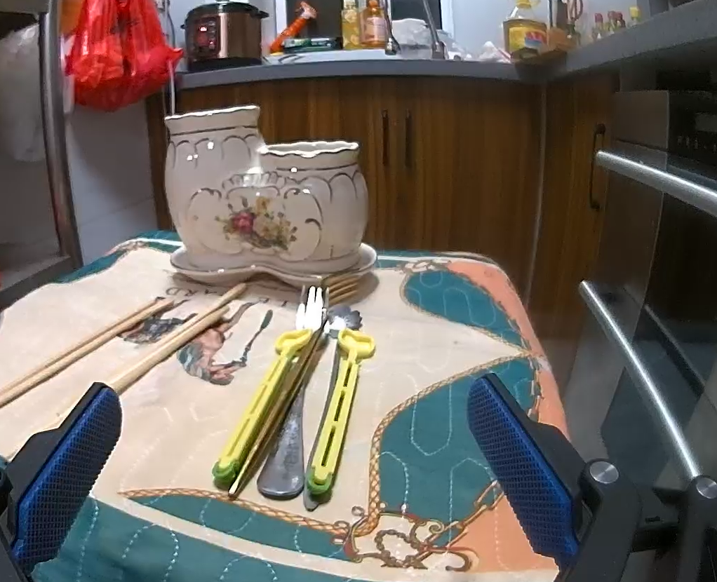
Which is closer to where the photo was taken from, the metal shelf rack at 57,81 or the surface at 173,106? The metal shelf rack at 57,81
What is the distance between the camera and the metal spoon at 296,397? 22 cm
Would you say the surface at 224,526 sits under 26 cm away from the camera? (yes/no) Yes
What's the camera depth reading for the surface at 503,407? 10 cm
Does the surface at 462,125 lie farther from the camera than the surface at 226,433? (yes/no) Yes
